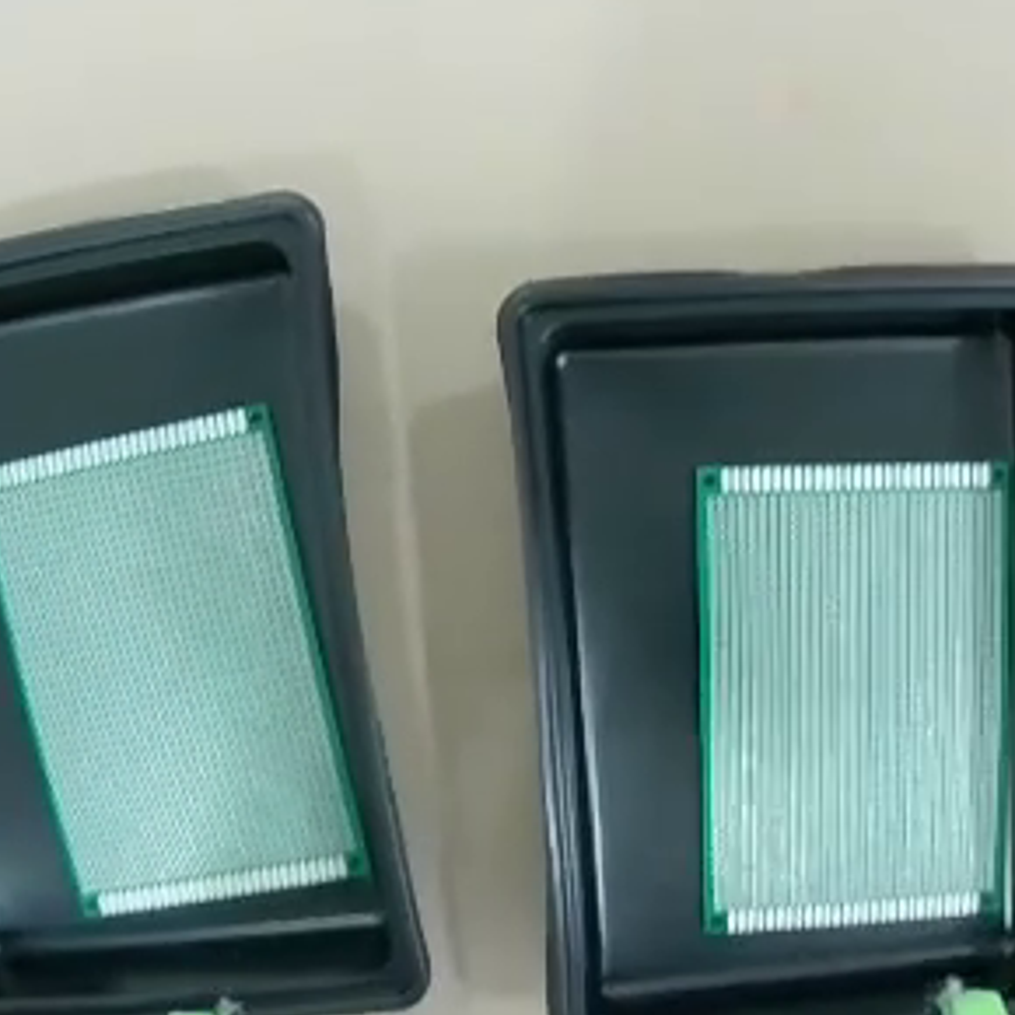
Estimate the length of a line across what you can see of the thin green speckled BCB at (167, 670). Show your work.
True span ≈ 11.8 cm
Opposite edges: (115, 440), (220, 897)
Apparent span = √((220 - 115)² + (897 - 440)²) = 469 px
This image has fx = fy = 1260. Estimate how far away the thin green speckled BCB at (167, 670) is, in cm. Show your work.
Depth = focal length · true span / apparent span = 1260 · 11.8 / 469 = 31.7 cm
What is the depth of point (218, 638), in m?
0.298
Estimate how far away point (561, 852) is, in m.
0.285
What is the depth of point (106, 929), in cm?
31.0
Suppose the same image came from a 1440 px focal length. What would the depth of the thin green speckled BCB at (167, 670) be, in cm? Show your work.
Depth = focal length · true span / apparent span = 1440 · 11.8 / 469 = 36.2 cm
